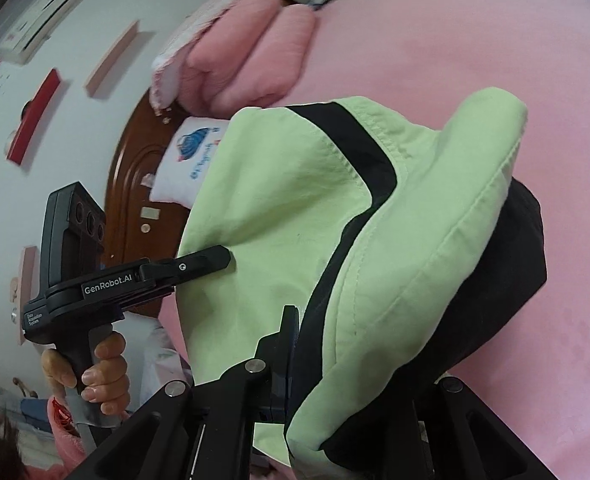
Operator: Let me know the depth of the surface at column 107, row 98. Measure in inches.
Robot: approximately 40.6 inches
Operator: From the camera, how far is the surface at column 99, row 153 in inches?
Robot: approximately 41.7 inches
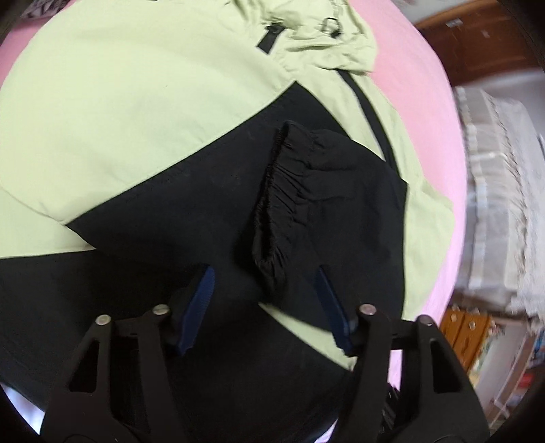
Operator: Let me know the depth of the surface at column 377, row 229. Measure in inches.
Robot: approximately 9.0 inches
Operator: From the camera, how far is the surface at column 316, row 318 in inches?
Robot: approximately 7.1 inches
